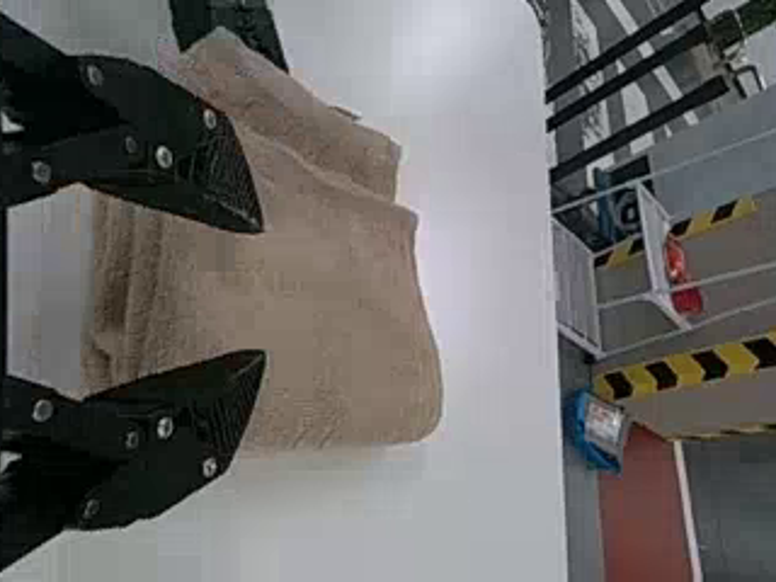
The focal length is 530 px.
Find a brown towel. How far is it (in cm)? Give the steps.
Position in the image: (301, 292)
Edges: (95, 241), (413, 241)
Apparent size = 413 - 95 = 318 px
Physical size ≈ 17.7 cm
Depth = focal length * physical size / apparent size = 530 * 17.7 / 318 = 29.5 cm
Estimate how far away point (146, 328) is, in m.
0.220
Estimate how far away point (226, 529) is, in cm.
24.8
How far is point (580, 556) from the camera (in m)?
1.858
